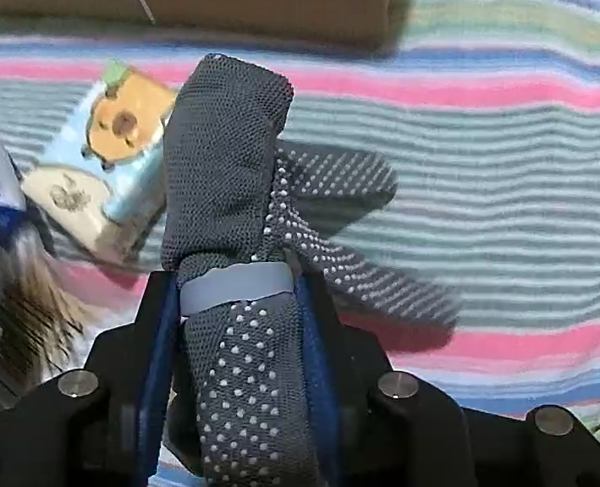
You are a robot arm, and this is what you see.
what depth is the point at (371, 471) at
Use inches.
About 2.9 in.
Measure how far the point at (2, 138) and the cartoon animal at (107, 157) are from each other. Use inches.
About 3.2 in.
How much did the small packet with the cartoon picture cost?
The photo doesn't show what the packet cost, so I can't tell.
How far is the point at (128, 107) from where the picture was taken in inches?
About 6.9 in.
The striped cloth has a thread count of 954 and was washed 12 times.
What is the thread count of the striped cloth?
954
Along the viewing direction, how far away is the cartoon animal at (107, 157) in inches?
About 6.7 in.
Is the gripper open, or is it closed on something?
It is closed around a bundle of dark gray dotted fabric.
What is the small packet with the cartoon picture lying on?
A striped cloth
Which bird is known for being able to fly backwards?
The hummingbird
